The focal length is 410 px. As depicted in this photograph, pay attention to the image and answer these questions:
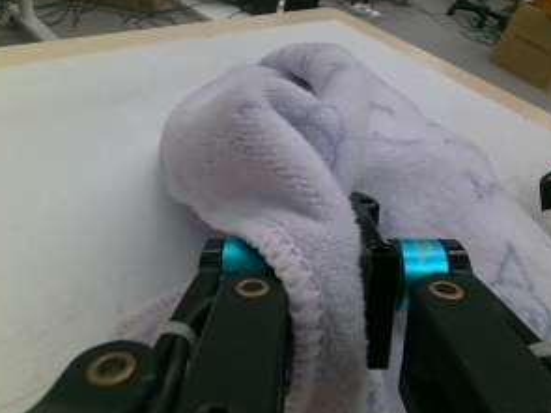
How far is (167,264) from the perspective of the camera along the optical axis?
19.0 cm

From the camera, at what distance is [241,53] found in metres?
0.377

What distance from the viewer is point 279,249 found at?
83 mm

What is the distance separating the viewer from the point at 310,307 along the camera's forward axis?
0.257 feet

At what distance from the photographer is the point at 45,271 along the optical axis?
17.5 centimetres

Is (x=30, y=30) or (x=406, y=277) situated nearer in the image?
(x=406, y=277)

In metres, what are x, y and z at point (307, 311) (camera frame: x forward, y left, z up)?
(0.078, -0.006, -0.020)

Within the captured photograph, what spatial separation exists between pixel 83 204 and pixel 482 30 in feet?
11.681

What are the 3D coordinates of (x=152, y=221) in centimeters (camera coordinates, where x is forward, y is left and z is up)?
(20.7, 6.2, -0.8)

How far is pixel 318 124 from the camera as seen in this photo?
0.112 metres

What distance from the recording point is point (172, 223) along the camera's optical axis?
0.685 ft

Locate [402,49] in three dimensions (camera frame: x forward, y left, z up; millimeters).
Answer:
(528, -167, 207)

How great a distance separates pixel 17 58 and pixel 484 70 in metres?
2.645

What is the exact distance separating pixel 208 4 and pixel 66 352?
2.397m

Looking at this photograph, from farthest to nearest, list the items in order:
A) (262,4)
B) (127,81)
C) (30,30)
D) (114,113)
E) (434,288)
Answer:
(262,4) → (30,30) → (127,81) → (114,113) → (434,288)

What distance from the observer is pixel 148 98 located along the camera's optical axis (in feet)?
0.952

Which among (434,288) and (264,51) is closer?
(434,288)

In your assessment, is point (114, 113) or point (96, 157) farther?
point (114, 113)

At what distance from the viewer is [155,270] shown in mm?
186

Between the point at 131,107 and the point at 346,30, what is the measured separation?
311 mm

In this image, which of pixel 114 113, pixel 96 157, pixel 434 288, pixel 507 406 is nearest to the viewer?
pixel 507 406

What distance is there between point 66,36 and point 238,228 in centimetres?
196.1

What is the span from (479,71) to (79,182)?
2.639 metres
